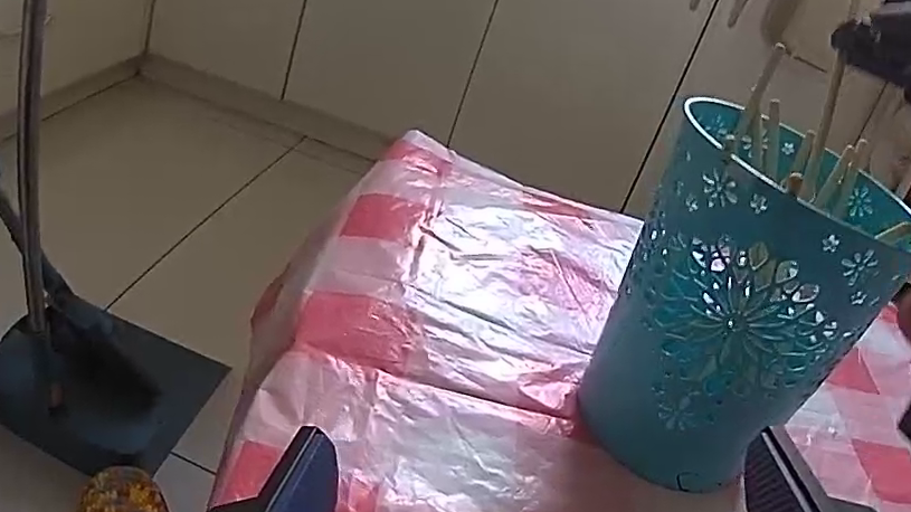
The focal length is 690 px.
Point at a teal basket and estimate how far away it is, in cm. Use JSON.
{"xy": [742, 301], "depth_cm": 26.1}
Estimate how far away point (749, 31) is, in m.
1.169
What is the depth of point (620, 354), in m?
0.314
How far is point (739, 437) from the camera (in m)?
0.299
